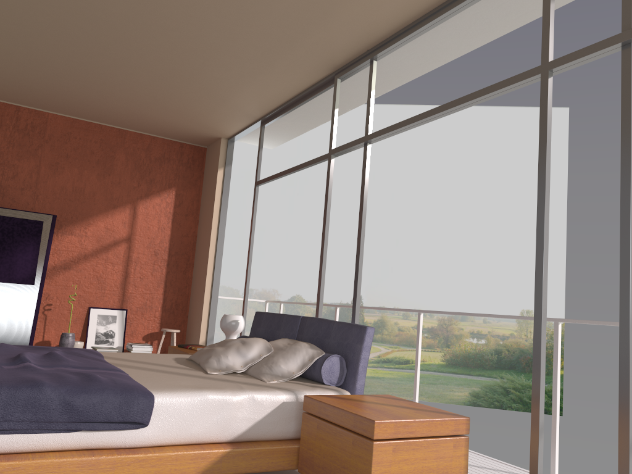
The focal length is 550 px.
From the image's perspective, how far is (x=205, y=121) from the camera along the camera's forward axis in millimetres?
6619

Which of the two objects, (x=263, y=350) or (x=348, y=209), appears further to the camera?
(x=348, y=209)

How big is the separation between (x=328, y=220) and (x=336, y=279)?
19101mm

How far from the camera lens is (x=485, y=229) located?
23029mm

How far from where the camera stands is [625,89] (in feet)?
8.43

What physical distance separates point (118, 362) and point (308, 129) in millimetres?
3906

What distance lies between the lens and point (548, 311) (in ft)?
72.7

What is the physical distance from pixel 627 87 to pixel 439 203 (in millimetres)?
21291

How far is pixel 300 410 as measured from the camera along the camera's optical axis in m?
2.95

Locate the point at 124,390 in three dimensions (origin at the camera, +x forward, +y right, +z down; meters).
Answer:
(2.52, -0.88, 0.71)

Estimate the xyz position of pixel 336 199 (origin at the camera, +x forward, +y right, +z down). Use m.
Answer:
(24.27, 0.89, -1.68)

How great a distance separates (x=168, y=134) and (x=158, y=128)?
0.72 feet

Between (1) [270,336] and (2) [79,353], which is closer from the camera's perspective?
(2) [79,353]

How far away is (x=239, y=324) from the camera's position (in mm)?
4876

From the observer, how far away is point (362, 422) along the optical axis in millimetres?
2401

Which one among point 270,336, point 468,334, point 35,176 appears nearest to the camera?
point 270,336

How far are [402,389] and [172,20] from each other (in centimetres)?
2058

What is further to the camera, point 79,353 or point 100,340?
point 100,340

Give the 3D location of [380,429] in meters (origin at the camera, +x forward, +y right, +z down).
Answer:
(2.34, 0.28, 0.82)

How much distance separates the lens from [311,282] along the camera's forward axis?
23899mm

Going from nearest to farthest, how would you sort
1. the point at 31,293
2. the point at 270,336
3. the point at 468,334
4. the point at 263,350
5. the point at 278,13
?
the point at 263,350 → the point at 278,13 → the point at 270,336 → the point at 31,293 → the point at 468,334

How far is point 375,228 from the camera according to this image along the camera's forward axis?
23.8 meters

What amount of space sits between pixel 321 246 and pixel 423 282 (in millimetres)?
19017
